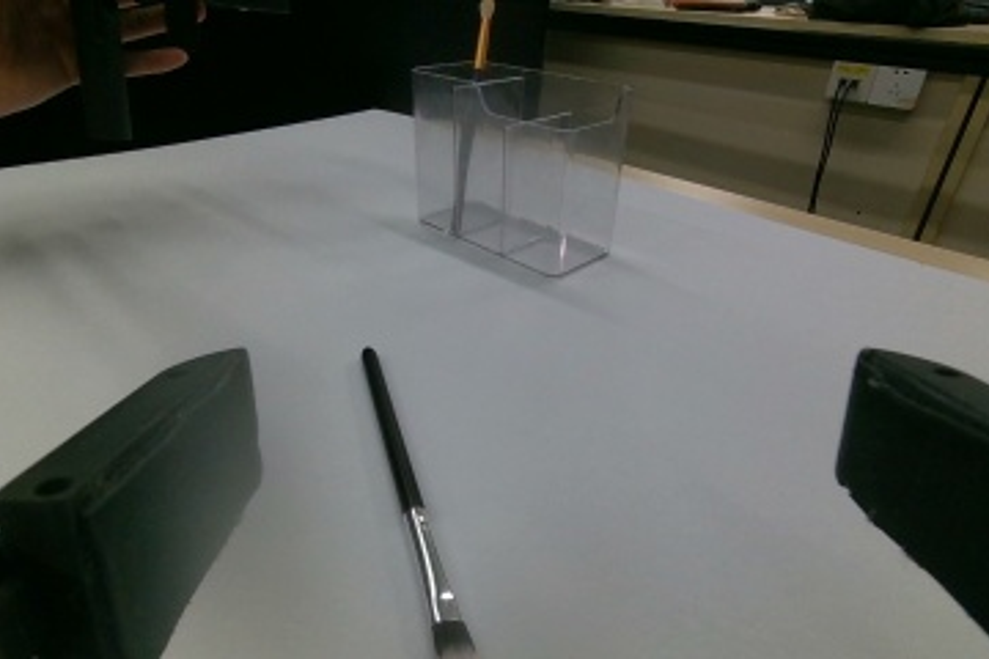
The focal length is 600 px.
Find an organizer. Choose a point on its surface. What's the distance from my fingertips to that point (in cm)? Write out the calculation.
Where the fingertips would meet: at (538, 364), depth ≈ 11.2 cm
Organizer: at (523, 163), depth ≈ 32.6 cm
Forward = object depth − fingertip depth = 32.6 − 11.2 = 21.4 cm
Right of the fingertips ≈ 0.9 cm
Down from the fingertips ≈ -9.7 cm
Distance = √(forward² + right² + down²) = √(21.4² + 0.9² + (-9.7)²) = 23.5 cm
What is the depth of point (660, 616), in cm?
16.9
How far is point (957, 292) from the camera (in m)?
0.340
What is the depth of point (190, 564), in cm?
7.0
